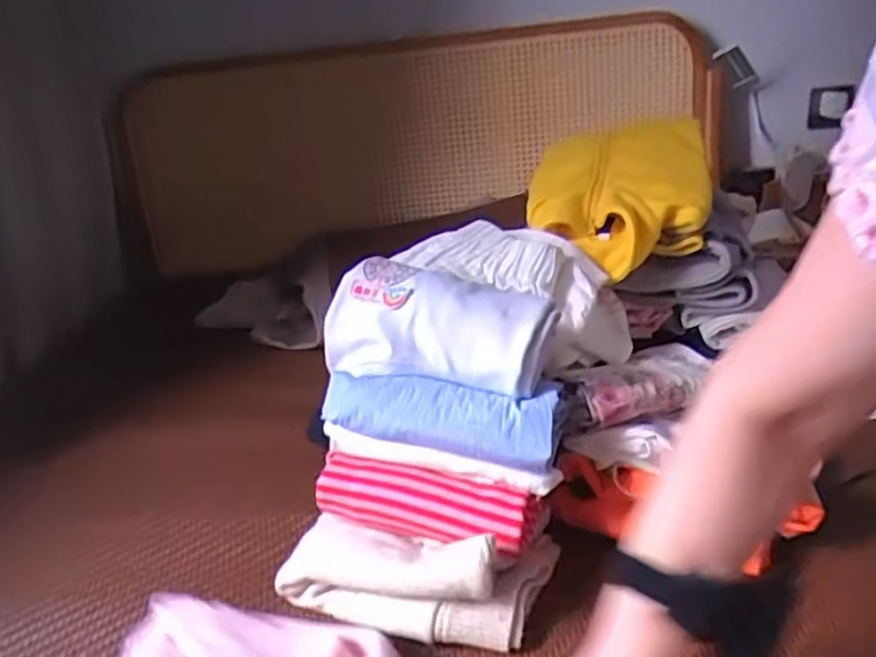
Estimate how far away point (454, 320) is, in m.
0.609
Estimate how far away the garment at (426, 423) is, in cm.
63.5
